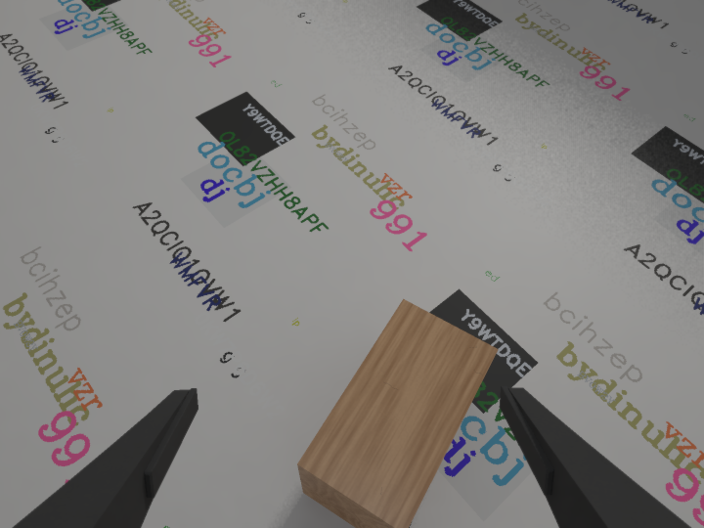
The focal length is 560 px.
true distance pixel [286, 382] to the block near [395, 420]	77mm
front-most of pixel [530, 67], the block near [395, 420]	the block near [395, 420]
distance pixel [471, 263] to pixel [530, 67]	180mm
pixel [449, 527] depth estimate	239mm
